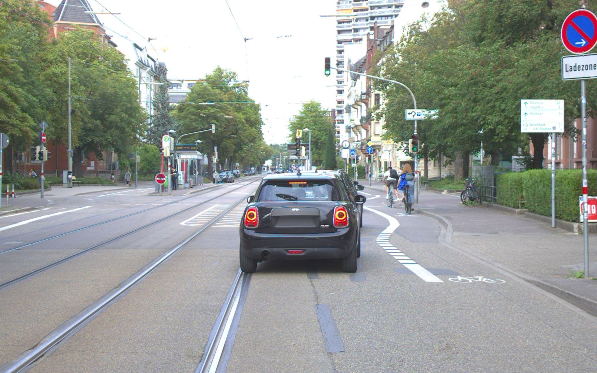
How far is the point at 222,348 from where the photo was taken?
9166mm

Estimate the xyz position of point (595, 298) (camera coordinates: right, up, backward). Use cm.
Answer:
(347, -134, -1236)

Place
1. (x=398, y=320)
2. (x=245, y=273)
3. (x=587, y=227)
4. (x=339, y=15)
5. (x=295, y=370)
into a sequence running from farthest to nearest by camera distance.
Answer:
(x=339, y=15)
(x=587, y=227)
(x=245, y=273)
(x=398, y=320)
(x=295, y=370)

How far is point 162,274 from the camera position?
1547 cm

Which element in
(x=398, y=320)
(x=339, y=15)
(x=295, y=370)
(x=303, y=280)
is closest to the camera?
(x=295, y=370)

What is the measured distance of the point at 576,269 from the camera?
16150 millimetres

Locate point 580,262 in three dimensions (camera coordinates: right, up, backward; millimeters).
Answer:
(4590, -1276, -17185)

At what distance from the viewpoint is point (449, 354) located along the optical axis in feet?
29.5

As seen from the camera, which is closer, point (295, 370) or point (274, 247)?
point (295, 370)

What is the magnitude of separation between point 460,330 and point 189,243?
1226 centimetres

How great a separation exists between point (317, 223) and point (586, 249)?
23.6 ft

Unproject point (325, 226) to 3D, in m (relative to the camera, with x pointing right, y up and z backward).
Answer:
(0.40, -0.61, -14.94)

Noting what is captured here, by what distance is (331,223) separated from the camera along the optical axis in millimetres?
14759

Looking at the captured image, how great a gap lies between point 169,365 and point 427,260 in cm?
1011

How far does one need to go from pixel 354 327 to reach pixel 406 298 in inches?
97.6

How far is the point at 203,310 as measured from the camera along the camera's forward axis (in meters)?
11.5

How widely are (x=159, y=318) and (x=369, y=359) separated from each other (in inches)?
118

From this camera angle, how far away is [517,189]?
32.9m

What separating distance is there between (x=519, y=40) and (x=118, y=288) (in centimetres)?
2397

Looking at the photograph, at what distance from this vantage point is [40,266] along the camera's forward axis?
55.0 feet

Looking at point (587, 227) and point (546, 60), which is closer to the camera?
point (587, 227)

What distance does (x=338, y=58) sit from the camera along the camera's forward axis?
47978 mm

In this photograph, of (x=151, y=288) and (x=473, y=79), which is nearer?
(x=151, y=288)
